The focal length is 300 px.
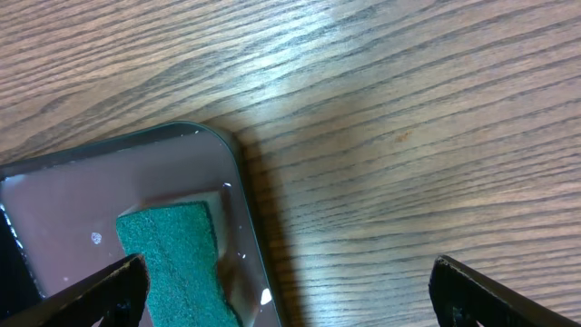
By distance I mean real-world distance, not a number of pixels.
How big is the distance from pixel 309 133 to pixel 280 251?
0.078m

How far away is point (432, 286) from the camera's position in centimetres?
9.5

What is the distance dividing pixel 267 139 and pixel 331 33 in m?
0.069

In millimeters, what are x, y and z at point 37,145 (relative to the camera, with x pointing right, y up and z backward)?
(-161, 11, -188)

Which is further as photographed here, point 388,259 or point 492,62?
point 388,259

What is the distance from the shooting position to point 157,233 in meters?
0.158

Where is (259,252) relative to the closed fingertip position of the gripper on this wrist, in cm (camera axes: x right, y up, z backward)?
(-1.8, -2.2, -9.1)

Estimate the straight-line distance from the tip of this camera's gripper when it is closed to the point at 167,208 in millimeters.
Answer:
88

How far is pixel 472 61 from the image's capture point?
6.16 inches

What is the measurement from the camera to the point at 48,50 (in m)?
0.173

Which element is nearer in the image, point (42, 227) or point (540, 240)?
point (540, 240)

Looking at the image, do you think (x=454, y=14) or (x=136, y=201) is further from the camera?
(x=136, y=201)

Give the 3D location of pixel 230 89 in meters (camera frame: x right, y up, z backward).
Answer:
(-0.033, 0.042, -0.170)

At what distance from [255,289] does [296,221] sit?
0.182 ft

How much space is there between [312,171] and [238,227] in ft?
0.194

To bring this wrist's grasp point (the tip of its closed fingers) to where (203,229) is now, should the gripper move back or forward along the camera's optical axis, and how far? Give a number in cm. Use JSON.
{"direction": "forward", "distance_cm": 6.0}

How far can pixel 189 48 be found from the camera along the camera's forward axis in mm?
167

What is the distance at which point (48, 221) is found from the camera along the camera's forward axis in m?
0.196

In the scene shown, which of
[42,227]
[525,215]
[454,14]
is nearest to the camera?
[454,14]

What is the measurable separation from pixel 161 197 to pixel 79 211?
5.8cm

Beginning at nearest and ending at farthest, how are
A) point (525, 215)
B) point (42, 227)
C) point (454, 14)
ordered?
point (454, 14)
point (525, 215)
point (42, 227)

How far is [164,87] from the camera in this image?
173 mm

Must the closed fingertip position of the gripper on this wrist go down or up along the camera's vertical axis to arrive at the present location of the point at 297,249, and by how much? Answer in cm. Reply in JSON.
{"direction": "down", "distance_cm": 2.1}

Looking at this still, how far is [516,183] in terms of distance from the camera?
169 millimetres

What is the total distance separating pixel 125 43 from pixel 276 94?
9.2 centimetres

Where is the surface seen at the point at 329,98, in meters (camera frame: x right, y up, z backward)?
(0.024, 0.036, -0.167)

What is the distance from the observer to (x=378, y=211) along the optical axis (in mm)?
180
